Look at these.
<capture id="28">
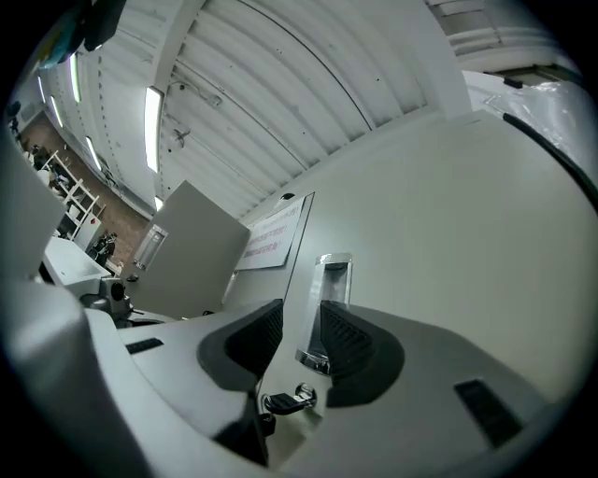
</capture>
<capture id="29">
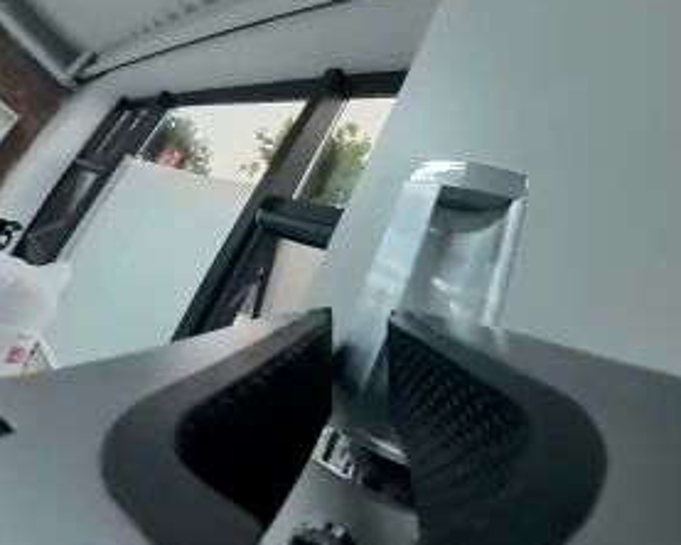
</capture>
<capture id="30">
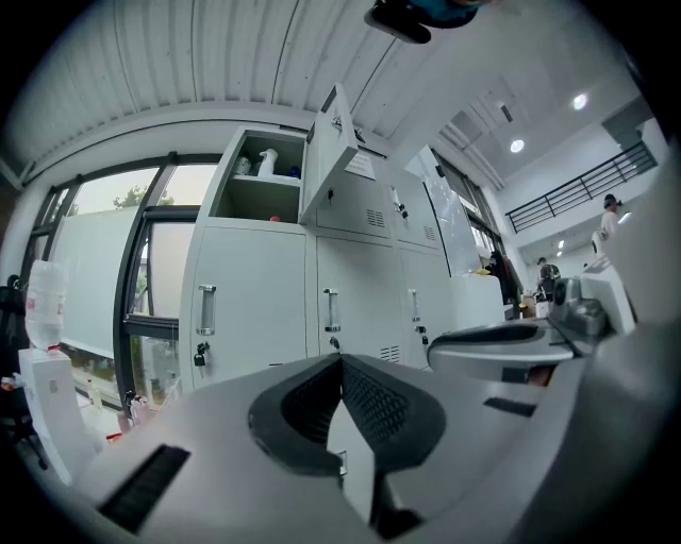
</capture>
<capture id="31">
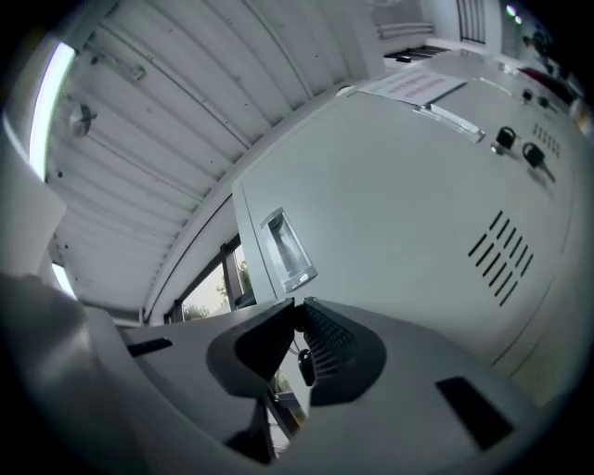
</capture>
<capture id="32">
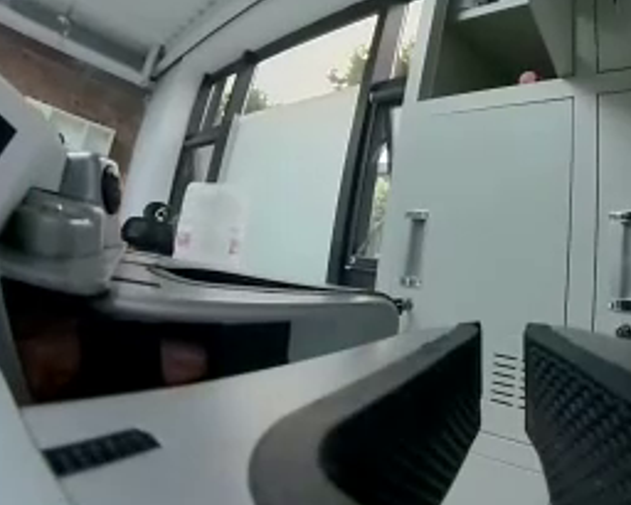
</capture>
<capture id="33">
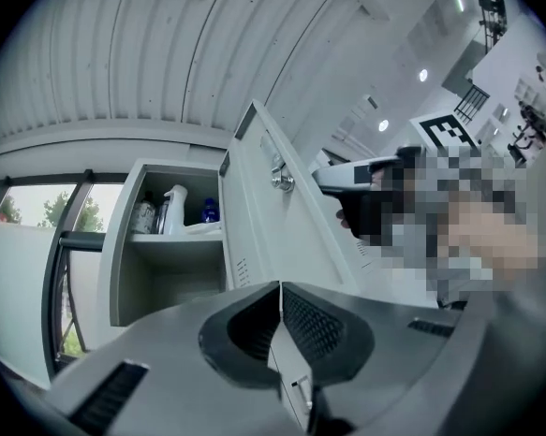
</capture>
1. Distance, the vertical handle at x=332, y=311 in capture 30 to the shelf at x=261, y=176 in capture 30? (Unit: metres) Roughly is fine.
Between the vertical handle at x=332, y=311 in capture 30 and the shelf at x=261, y=176 in capture 30, the distance is 0.53 m.
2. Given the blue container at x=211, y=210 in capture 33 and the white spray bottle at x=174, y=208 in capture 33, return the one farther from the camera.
Of the pair the blue container at x=211, y=210 in capture 33 and the white spray bottle at x=174, y=208 in capture 33, the one farther out is the blue container.
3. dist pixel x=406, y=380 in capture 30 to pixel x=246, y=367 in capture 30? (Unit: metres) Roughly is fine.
The actual distance between pixel x=406, y=380 in capture 30 and pixel x=246, y=367 in capture 30 is close to 0.36 m.
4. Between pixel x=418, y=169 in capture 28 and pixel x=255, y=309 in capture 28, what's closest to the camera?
Out of pixel x=418, y=169 in capture 28 and pixel x=255, y=309 in capture 28, closest to the camera is pixel x=255, y=309 in capture 28.
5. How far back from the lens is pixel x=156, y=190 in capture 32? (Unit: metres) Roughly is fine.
The camera is separated from pixel x=156, y=190 in capture 32 by 3.91 m.
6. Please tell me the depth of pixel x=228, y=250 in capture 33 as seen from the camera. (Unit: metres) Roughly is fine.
The z-distance from the camera to pixel x=228, y=250 in capture 33 is 0.32 m.
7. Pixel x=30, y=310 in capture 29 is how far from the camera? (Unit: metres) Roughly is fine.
Pixel x=30, y=310 in capture 29 appears at a camera distance of 0.98 m.
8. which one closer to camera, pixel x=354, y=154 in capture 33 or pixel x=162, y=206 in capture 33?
Looking at pixel x=354, y=154 in capture 33 and pixel x=162, y=206 in capture 33, what sits nearer the lens is pixel x=162, y=206 in capture 33.
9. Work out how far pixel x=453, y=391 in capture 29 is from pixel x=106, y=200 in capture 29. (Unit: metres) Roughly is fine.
Pixel x=453, y=391 in capture 29 and pixel x=106, y=200 in capture 29 sit about 2.73 m from each other.
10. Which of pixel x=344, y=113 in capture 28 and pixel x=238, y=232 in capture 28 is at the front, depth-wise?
Of pixel x=344, y=113 in capture 28 and pixel x=238, y=232 in capture 28, the one in front from the camera's view is pixel x=238, y=232 in capture 28.
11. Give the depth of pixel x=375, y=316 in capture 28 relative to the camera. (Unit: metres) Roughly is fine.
The depth of pixel x=375, y=316 in capture 28 is 0.07 m.
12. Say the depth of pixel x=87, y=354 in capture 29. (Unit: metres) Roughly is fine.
The distance between the lens and pixel x=87, y=354 in capture 29 is 1.67 m.
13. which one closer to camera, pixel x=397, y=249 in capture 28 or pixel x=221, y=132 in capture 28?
The nearer to the camera, of pixel x=397, y=249 in capture 28 and pixel x=221, y=132 in capture 28, is pixel x=397, y=249 in capture 28.
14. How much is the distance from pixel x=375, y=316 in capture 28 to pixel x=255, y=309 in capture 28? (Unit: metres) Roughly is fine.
The distance separating pixel x=375, y=316 in capture 28 and pixel x=255, y=309 in capture 28 is roughly 0.07 m.
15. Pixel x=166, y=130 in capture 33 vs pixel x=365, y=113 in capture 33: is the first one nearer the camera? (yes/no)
yes
